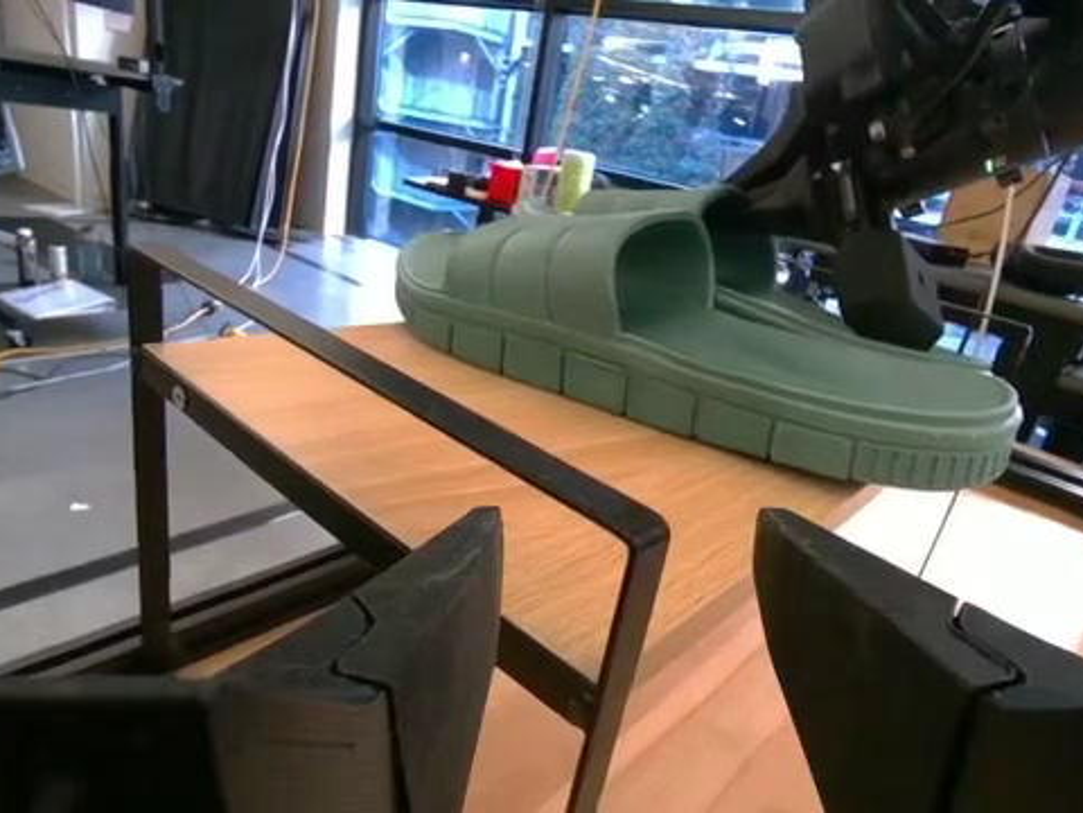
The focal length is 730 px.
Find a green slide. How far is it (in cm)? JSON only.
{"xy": [565, 301], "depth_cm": 23.1}
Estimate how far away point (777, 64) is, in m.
3.295
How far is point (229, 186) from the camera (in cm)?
432.7
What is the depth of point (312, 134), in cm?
450.6
